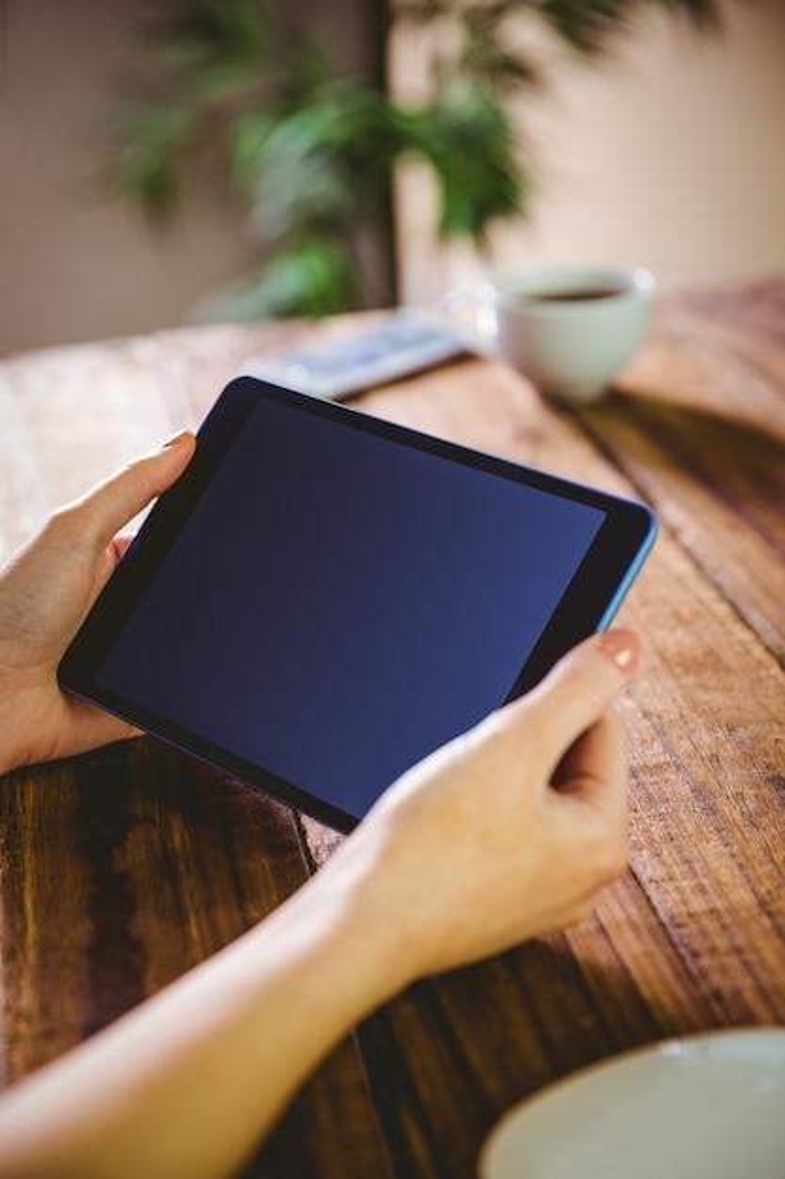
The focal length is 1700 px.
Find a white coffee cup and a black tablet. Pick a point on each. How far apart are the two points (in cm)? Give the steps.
White coffee cup: pixel (561, 323), depth ~ 85.6 cm
Black tablet: pixel (343, 597), depth ~ 56.9 cm
Gap in the image plane ~ 17.1 cm
Depth gap = 85.6 - 56.9 = 28.7 cm
Straight-line distance = sqrt(gap in the image plane**2 + depth gap**2) = sqrt(17.1**2 + 28.7**2) = 33.4 cm
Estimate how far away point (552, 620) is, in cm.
53.3
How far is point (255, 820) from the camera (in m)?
0.576
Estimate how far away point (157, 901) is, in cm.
54.5
